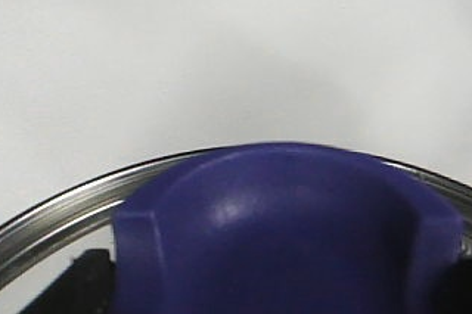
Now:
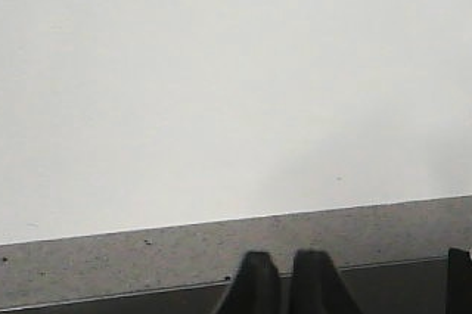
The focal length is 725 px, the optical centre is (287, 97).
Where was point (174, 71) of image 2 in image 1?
[74, 162]
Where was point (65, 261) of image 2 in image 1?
out of view
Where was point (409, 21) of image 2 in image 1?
[372, 42]
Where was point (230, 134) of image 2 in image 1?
hidden
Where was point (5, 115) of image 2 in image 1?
out of view
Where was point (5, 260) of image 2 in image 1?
out of view
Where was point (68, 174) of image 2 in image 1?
out of view
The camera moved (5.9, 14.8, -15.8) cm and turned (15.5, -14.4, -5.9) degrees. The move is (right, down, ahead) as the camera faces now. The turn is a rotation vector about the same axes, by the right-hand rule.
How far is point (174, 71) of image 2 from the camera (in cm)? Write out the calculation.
In image 1: (74, 162)
Lens distortion: small
Corrected for the turn = (74, 162) rotated by (-15.5, 14.4, 5.9) degrees = (240, 349)
Disparity in y = 349 - 71 = 278 px
Pixels from centre = 349 - 97 = 252 px
Depth = (focal length * move down - pixels from centre * move ahead) / disparity = (725 * 14.8 - 252 * (-15.8)) / 278 = (10730 - (-3981.6)) / 278 = 14711.6 / 278 = 52.9 cm
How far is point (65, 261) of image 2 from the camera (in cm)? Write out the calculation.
In image 1: out of view, so can't triangulate
Estimated depth: about 52.2 cm
